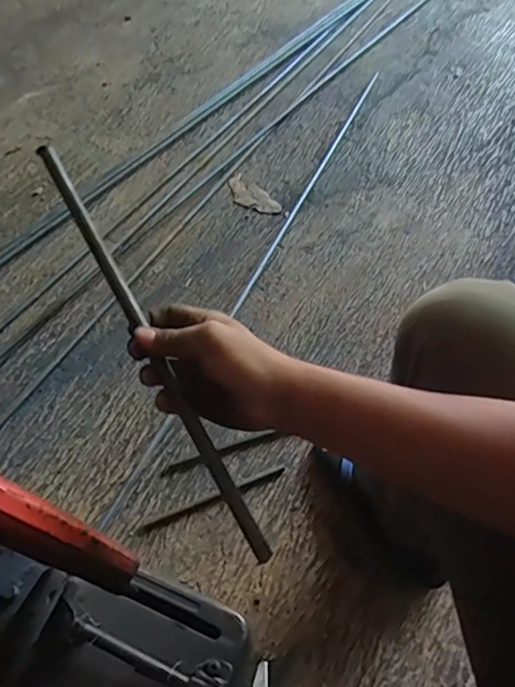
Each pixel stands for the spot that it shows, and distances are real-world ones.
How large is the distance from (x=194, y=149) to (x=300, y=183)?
11.53 inches

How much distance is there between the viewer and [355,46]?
1568 millimetres

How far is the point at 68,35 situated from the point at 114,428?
4.545ft

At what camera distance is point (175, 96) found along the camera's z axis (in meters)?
1.438

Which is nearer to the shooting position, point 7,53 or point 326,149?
point 326,149

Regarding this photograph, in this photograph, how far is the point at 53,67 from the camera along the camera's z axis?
1.556 m

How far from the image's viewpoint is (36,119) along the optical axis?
141.0 cm

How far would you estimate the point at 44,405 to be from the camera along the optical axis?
2.965ft

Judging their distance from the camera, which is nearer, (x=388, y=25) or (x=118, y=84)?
(x=118, y=84)

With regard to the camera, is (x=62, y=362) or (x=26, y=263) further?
(x=26, y=263)

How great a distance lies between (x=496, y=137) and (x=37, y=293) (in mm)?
1091

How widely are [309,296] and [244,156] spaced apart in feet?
1.502

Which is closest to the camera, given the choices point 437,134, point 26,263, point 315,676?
point 315,676

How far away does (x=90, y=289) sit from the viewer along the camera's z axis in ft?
3.430

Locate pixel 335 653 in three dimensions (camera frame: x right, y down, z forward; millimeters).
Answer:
(102, 404, 691)

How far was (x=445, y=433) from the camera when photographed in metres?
0.339

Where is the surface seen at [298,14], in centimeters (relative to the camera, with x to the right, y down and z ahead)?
(12.9, -102.7, 165.6)

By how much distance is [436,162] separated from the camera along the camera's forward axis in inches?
47.80

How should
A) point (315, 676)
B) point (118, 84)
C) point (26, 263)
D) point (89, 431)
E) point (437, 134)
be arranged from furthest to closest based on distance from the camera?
point (118, 84) → point (437, 134) → point (26, 263) → point (89, 431) → point (315, 676)

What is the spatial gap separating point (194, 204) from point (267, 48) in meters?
0.699

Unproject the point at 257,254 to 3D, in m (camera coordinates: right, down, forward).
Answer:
(-0.001, -0.182, 1.079)

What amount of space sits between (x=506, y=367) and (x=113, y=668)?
0.540 meters

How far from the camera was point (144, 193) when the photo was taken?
1.197 metres
